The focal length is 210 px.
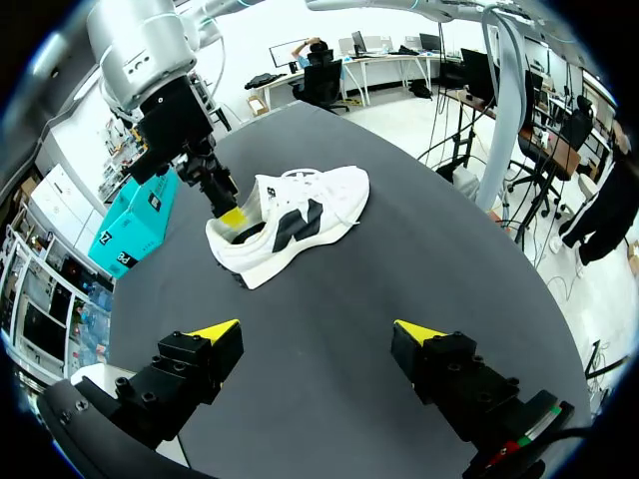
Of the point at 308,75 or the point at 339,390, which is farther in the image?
the point at 308,75

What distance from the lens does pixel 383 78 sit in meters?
2.829

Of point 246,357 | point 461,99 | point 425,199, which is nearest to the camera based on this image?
point 246,357

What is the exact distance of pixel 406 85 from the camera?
9.695ft

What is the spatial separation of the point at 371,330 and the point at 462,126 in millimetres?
2517

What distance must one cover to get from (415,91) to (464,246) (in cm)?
367.2

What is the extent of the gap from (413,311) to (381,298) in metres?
0.048

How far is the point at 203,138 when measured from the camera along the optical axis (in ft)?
0.561

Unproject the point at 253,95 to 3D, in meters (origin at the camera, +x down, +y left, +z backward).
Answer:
(-2.212, 0.957, -2.440)

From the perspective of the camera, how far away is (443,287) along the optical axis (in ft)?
0.823

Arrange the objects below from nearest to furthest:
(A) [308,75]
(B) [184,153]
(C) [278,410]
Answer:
(B) [184,153]
(C) [278,410]
(A) [308,75]

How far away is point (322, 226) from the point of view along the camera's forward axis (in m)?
0.318

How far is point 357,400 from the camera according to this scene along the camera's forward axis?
0.200 meters

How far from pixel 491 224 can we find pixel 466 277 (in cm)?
13.0

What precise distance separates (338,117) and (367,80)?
335.1 cm

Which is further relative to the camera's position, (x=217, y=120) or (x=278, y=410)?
(x=217, y=120)

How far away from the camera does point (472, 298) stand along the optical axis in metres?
0.228

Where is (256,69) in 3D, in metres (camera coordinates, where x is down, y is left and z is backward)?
(-2.513, 0.883, -2.141)

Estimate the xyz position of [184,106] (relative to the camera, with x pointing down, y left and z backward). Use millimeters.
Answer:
(-133, 128, -139)

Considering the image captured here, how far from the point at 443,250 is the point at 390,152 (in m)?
0.289

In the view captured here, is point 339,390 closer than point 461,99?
Yes

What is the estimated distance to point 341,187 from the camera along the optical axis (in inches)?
12.78

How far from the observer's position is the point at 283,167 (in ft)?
1.716
